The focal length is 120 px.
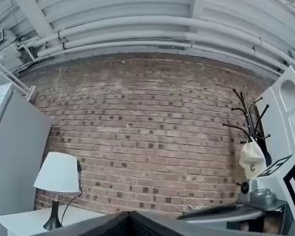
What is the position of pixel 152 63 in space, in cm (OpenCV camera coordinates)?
(6.6, -64.1, 147.3)

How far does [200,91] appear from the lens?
1271 millimetres

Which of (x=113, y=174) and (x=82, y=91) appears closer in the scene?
(x=113, y=174)

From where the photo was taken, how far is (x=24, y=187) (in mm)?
562

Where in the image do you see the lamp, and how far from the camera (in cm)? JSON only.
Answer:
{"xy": [58, 174], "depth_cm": 37.8}

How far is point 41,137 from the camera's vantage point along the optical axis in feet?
2.771

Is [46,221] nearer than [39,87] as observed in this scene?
Yes

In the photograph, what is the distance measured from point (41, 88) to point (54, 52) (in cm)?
53.3

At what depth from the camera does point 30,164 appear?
676 mm

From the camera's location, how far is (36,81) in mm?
1453

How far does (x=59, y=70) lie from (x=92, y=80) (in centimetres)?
68.2

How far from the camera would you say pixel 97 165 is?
878mm

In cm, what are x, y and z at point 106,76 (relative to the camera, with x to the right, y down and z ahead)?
(-44.3, -48.6, 137.2)

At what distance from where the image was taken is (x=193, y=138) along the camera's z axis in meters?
1.015

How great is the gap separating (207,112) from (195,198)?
765 millimetres

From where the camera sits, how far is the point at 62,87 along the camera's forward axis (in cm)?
132.2

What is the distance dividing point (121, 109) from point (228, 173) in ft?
3.571

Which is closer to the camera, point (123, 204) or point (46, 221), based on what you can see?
point (46, 221)
